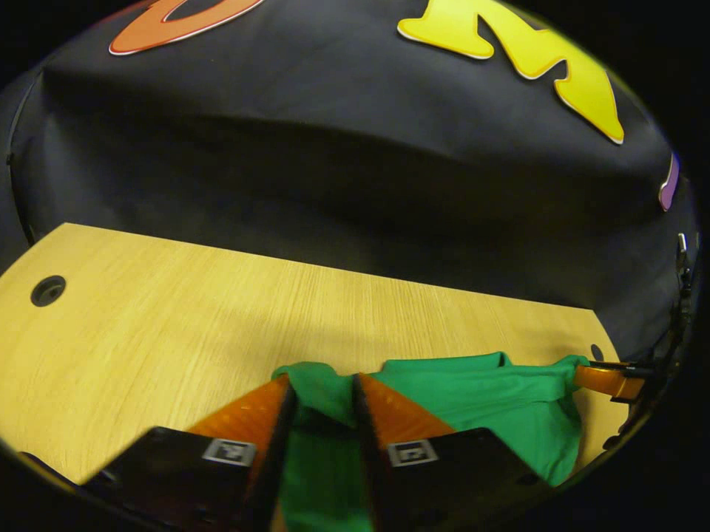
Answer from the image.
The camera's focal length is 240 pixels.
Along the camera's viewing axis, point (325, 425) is 99 mm out.
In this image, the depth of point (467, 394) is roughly 135 mm.
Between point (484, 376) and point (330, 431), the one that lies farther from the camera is point (484, 376).
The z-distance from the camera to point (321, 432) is 95 mm.
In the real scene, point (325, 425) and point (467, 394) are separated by 105 mm, point to point.
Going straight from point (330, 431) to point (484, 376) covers 125 mm.
